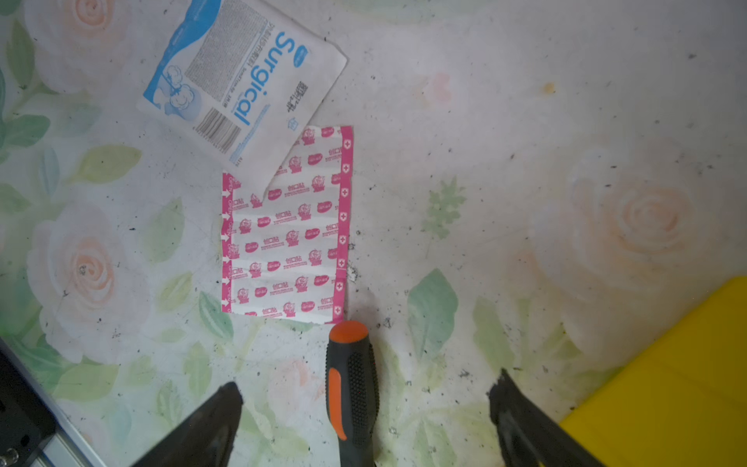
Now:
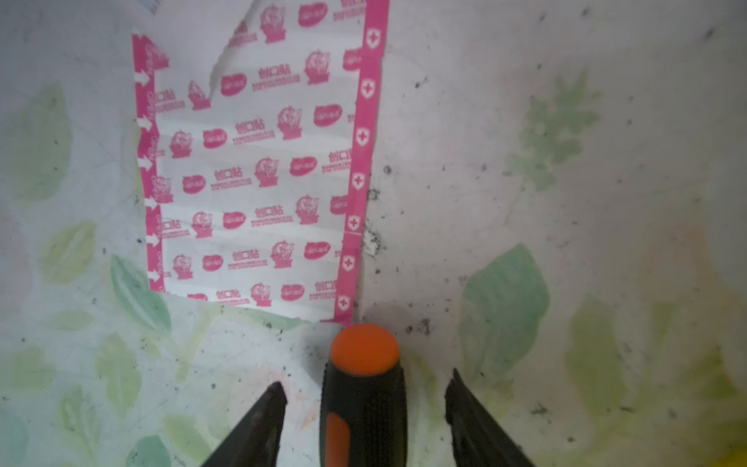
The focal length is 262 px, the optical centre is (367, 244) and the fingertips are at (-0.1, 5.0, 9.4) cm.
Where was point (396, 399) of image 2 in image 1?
[366, 358]
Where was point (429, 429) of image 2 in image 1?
[397, 393]
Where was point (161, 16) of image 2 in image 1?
[240, 166]
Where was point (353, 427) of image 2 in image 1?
[342, 375]
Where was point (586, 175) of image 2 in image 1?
[465, 228]
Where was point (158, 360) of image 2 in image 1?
[223, 358]
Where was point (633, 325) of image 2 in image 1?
[509, 313]
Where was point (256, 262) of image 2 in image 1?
[286, 289]
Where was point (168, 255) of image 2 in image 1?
[234, 289]
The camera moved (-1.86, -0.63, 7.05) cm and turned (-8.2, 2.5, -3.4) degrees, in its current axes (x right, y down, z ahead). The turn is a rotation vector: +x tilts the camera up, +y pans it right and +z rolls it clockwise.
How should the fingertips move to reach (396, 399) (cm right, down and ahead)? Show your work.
Match in image 1: (366, 358)
Lens distortion: small
Without the rotation = (366, 358) rotated by (8.2, -2.5, 3.4) degrees = (350, 315)
Disparity in y = 315 - 399 = -84 px
Pixels from centre = 315 - 244 = 71 px
Depth = (focal length · move down - pixels from centre · move ahead) / disparity = (262 · (-0.63) - 71 · 7.05) / (-84) = (-165.06 - 500.55) / (-84) = -665.61 / (-84) = 7.9 cm
Right of the camera ≈ 0.9 cm
Down from the camera ≈ 4.4 cm
From the fingertips = (right, down, depth) - fingertips = (0.9, 4.4, 7.9) - (-0.1, 5.0, 9.4) = (1.0, -0.6, -1.5) cm
Is that point where the fingertips would close? maybe
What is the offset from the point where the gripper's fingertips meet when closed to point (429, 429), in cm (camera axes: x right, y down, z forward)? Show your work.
Match in image 1: (397, 393)
Lens distortion: small
Without the rotation = (397, 393) rotated by (8.2, -2.5, 3.4) degrees = (377, 348)
Disparity in y = 348 - 429 = -81 px
Pixels from centre = 348 - 244 = 104 px
Depth = (focal length · move down - pixels from centre · move ahead) / disparity = (262 · (-0.63) - 104 · 7.05) / (-81) = (-165.06 - 733.2) / (-81) = -898.26 / (-81) = 11.1 cm
Right of the camera ≈ 2.7 cm
Down from the camera ≈ 7.4 cm
From the fingertips = (right, down, depth) - fingertips = (2.7, 7.4, 11.1) - (-0.1, 5.0, 9.4) = (2.8, 2.4, 1.7) cm
Is that point where the fingertips would close? no
